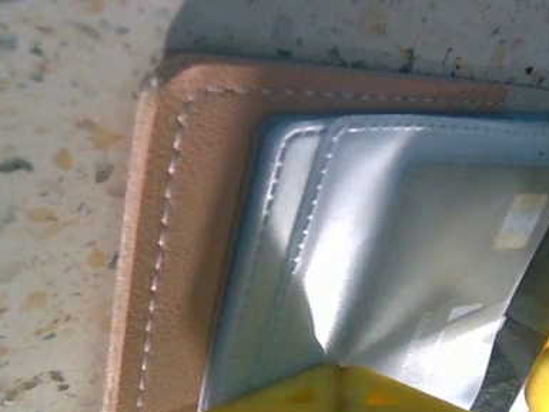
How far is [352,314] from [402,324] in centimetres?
1.4

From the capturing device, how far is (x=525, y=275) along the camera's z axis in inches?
4.17

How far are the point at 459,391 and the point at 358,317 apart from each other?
0.048 metres

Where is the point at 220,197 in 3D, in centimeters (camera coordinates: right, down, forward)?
(-0.6, -0.1, 6.5)

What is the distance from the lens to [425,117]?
0.073 meters

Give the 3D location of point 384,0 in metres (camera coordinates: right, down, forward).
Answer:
(0.013, -0.025, 0.065)

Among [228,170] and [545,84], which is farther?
[545,84]

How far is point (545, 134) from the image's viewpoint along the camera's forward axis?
0.086m

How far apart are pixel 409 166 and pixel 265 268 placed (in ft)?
0.079

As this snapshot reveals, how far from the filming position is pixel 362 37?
6.7 cm

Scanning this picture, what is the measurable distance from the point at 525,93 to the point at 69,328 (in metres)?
0.076

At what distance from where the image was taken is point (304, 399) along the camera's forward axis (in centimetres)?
7.9

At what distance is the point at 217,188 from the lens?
64mm

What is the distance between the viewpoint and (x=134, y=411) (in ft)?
0.248

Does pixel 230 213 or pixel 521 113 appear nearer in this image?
pixel 230 213

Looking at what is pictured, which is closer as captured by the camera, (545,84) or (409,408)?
(409,408)

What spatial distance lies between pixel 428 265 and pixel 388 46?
38 millimetres

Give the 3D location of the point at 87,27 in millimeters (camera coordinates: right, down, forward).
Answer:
(-16, -16, 50)

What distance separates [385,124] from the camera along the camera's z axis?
0.069m

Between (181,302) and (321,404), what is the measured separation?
0.078 feet

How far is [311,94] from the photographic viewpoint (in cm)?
6.4
